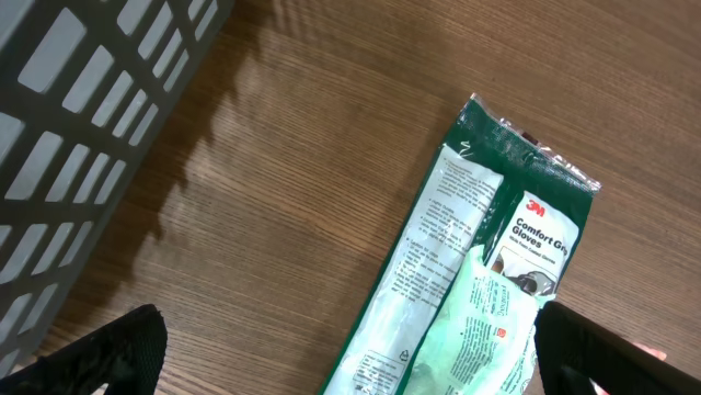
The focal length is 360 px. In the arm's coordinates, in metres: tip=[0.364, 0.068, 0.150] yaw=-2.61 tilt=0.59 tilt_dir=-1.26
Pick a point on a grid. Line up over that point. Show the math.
Grid: pixel (101, 58)
Spot straight below the gripper: (317, 272)
Offset right in the picture ~ -0.092 m
Offset up in the picture ~ 0.091 m
Picture right, in the arm's axes = (cos(yaw), sin(yaw)) = (cos(-2.61), sin(-2.61)) = (-0.862, -0.507)
Picture up, in the arm's axes = (-sin(yaw), cos(yaw)) = (0.507, -0.862)
Move = offset right * picture right + offset up * picture up = -0.092 * (-0.862, -0.507) + 0.091 * (0.507, -0.862) = (0.125, -0.032) m
New position = tip + move = (0.364, 0.068) + (0.125, -0.032) = (0.489, 0.036) m
Distance to move = sqrt(0.125**2 + (-0.032)**2) = 0.129 m
Already lined up (within 0.02 m)? 0.129 >= 0.02, so no
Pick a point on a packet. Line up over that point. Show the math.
Packet: pixel (493, 171)
Spot straight below the gripper: (317, 272)
Offset right in the picture ~ 0.132 m
Offset up in the picture ~ 0.076 m
Picture right, in the arm's axes = (cos(yaw), sin(yaw)) = (cos(-2.61), sin(-2.61)) = (-0.862, -0.507)
Picture up, in the arm's axes = (-sin(yaw), cos(yaw)) = (0.507, -0.862)
Move = offset right * picture right + offset up * picture up = 0.132 * (-0.862, -0.507) + 0.076 * (0.507, -0.862) = (-0.075, -0.132) m
New position = tip + move = (0.364, 0.068) + (-0.075, -0.132) = (0.289, -0.064) m
Distance to move = sqrt((-0.075)**2 + (-0.132)**2) = 0.152 m
Already lined up (within 0.02 m)? 0.152 >= 0.02, so no
